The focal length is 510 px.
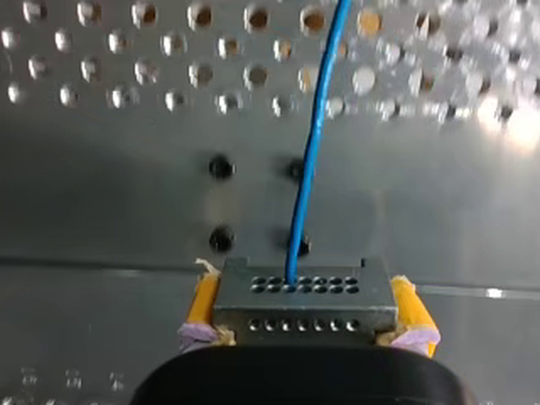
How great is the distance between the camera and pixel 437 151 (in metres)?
0.187

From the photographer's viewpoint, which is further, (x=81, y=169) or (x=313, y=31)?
(x=81, y=169)

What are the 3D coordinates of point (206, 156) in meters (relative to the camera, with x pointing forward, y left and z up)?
(0.197, 0.024, 0.018)

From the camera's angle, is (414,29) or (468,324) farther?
(468,324)

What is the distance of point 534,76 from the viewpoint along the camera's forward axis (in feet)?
0.581

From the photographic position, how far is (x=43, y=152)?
0.667ft

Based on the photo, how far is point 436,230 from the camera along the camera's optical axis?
0.194 m

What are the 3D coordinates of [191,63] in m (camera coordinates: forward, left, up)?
(0.189, 0.028, 0.051)

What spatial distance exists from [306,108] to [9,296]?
0.147 m

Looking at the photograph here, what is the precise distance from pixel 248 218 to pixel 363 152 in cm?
5.1

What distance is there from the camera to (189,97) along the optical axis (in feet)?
0.630

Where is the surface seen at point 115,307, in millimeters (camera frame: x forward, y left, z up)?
(216, 64, -44)

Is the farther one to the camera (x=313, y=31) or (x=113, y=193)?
(x=113, y=193)

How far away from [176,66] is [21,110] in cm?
6.3

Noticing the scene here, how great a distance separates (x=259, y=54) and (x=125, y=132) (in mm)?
59

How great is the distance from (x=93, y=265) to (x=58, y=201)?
29 millimetres

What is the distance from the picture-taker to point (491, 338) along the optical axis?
202mm

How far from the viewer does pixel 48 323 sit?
0.726 ft

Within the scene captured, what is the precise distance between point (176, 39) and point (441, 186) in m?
0.112

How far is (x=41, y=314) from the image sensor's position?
0.221 metres

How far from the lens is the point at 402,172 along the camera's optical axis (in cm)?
19.0
